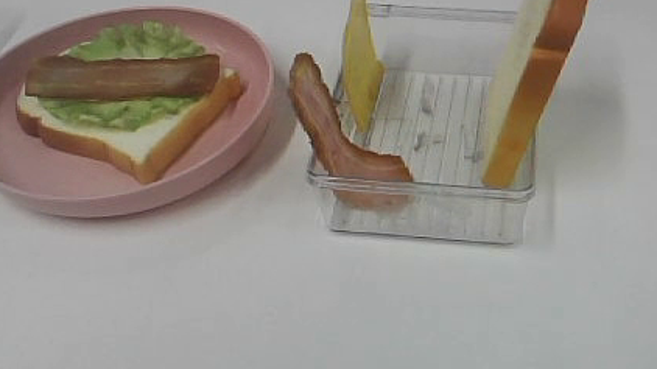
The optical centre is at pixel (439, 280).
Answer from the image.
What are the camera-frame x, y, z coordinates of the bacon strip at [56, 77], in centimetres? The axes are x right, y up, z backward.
-26.0, 13.6, -53.4
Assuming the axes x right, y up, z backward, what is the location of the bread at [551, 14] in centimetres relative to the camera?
6.1, 14.1, -41.9
